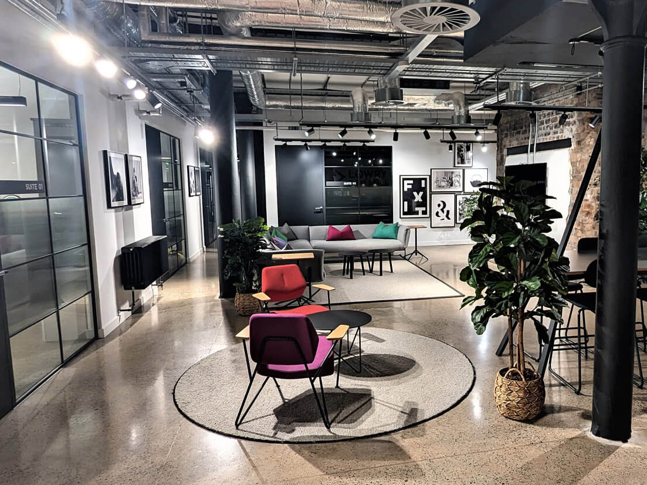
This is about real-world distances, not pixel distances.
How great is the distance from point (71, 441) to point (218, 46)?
3.77 m

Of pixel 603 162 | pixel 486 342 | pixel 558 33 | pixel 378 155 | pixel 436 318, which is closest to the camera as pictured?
pixel 603 162

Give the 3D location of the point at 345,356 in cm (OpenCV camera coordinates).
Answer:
(23, 110, 463)

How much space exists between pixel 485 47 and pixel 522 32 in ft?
1.57

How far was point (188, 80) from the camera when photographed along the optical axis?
714 centimetres

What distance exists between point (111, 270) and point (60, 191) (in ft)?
4.24

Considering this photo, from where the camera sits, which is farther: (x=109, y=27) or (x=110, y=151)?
(x=110, y=151)

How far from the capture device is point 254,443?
3.25 meters

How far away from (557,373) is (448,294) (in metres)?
3.14

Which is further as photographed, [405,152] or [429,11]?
[405,152]

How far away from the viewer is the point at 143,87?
5.99 m

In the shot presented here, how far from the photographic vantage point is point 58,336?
16.2 ft

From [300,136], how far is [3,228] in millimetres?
8109

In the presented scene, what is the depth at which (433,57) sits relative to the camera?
5.37 m

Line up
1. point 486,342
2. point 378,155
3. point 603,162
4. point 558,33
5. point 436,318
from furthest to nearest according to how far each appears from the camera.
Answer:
point 378,155 → point 436,318 → point 486,342 → point 558,33 → point 603,162

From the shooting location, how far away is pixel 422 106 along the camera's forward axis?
367 inches

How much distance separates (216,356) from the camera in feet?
16.3

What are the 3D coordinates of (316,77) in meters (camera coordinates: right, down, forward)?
(-0.07, -2.96, 8.76)

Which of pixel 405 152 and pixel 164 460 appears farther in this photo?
pixel 405 152

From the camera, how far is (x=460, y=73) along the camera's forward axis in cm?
627

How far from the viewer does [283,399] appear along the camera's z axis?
3860 mm

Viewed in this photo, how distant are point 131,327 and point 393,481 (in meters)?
4.39

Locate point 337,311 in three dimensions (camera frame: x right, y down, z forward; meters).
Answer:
(0.16, 0.64, 4.49)
